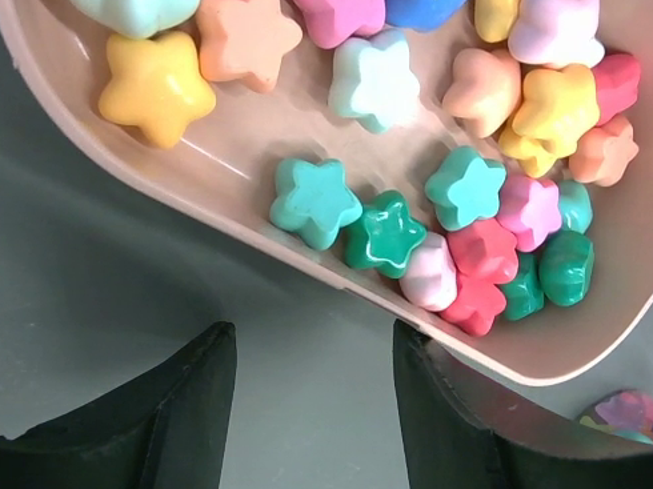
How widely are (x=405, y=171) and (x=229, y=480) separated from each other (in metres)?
0.12

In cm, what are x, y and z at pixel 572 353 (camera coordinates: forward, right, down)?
(16.6, 7.8, 3.5)

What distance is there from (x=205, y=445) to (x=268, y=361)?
0.05m

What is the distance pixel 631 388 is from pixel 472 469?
248 mm

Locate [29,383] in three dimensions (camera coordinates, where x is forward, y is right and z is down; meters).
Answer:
(0.129, -0.076, 0.036)

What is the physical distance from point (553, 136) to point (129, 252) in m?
0.12

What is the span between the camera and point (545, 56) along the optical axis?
13.7 cm

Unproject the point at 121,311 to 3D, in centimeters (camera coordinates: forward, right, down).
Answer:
(13.4, -5.4, 1.7)

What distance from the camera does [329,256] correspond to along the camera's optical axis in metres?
0.14

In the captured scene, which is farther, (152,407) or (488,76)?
(488,76)

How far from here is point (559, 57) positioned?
0.14 meters

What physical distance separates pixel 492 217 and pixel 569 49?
0.163 ft

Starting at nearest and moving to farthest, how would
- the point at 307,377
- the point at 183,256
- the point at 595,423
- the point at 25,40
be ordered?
the point at 25,40, the point at 183,256, the point at 307,377, the point at 595,423

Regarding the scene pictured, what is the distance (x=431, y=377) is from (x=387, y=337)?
3.20 inches

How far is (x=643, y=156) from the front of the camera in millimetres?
176

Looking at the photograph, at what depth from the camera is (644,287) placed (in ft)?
0.55

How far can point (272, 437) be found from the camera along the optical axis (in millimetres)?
172

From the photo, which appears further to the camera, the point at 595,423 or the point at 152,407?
the point at 595,423

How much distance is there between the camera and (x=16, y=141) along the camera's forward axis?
110 mm

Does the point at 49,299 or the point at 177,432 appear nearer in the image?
the point at 177,432

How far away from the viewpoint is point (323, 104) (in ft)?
0.43

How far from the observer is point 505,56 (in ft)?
0.47

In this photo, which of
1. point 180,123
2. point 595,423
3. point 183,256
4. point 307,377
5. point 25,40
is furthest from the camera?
point 595,423
